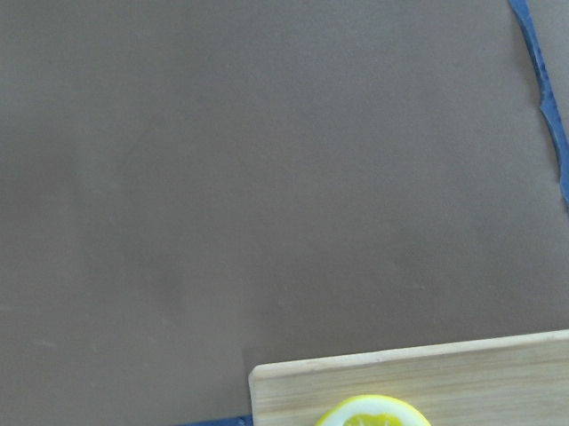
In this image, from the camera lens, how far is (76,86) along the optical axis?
0.261 meters

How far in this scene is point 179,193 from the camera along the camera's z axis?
0.801 ft

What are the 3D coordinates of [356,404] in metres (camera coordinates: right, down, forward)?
(0.031, 0.086, 0.182)

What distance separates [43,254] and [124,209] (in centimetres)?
5.6

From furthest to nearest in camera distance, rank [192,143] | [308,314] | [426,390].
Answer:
[192,143] → [308,314] → [426,390]

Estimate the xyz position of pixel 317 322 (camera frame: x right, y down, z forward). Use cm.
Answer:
(1.8, 6.1, 22.5)

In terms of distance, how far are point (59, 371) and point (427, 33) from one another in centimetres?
29.1

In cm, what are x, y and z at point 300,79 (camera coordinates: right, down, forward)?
(0.9, -8.0, 24.8)

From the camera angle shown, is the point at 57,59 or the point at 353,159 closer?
the point at 353,159

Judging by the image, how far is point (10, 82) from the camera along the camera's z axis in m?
0.266

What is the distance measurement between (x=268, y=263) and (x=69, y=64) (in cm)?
18.2

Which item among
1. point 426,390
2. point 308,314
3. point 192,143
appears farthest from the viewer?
point 192,143

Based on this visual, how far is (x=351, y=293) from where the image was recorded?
8.89 inches

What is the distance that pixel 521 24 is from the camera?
240mm

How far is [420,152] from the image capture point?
23.4 centimetres

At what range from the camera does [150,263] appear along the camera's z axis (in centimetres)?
23.9

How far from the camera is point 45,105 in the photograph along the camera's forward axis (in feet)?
0.857

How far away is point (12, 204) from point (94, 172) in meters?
0.056

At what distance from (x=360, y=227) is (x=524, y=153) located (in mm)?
100

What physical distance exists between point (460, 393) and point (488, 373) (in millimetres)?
17

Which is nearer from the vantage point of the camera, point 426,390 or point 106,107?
point 426,390

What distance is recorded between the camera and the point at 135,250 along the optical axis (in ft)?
0.790

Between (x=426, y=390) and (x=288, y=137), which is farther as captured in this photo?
(x=288, y=137)
